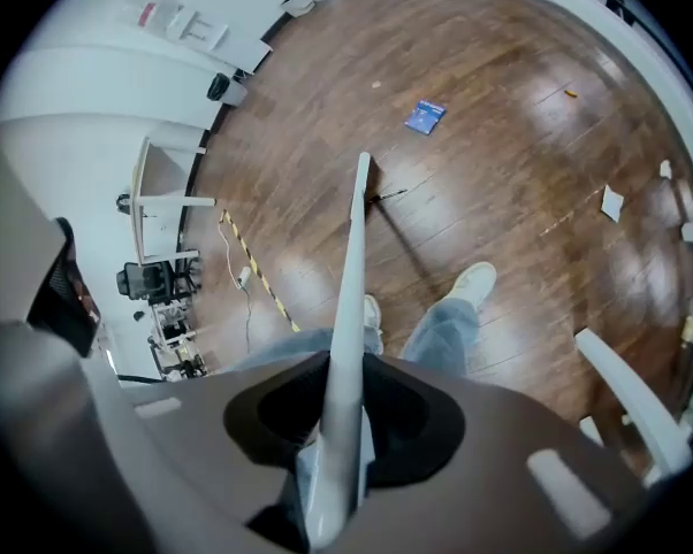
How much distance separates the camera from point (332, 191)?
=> By my estimate, point (332, 191) is 67.4 cm from the camera.
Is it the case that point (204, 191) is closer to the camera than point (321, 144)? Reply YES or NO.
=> NO
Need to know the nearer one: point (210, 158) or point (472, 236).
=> Between point (210, 158) and point (472, 236), the one that comes first in depth is point (472, 236).
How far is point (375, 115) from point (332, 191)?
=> The Euclidean distance from point (375, 115) to point (332, 191) measures 35.4 cm.
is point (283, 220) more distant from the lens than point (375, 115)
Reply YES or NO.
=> YES
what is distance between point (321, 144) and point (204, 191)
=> The distance of point (321, 144) from point (204, 191) is about 176.8 cm.
